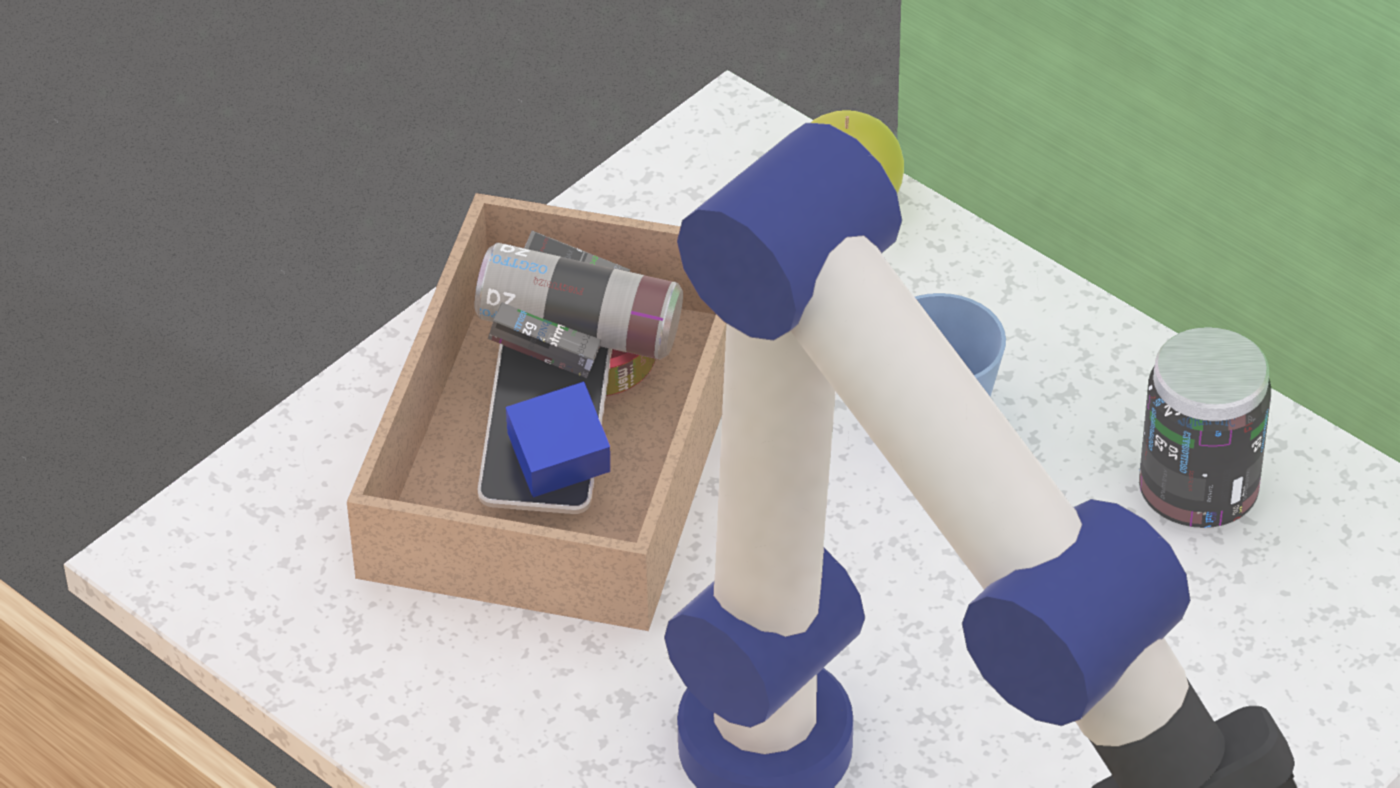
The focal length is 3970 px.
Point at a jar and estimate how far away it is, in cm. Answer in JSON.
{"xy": [1205, 428], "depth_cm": 256.5}
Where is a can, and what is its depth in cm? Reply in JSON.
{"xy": [582, 298], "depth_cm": 266.0}
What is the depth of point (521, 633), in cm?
258.3
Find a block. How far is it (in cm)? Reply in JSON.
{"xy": [558, 439], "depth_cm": 260.8}
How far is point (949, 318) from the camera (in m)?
2.693
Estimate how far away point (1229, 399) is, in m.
2.557
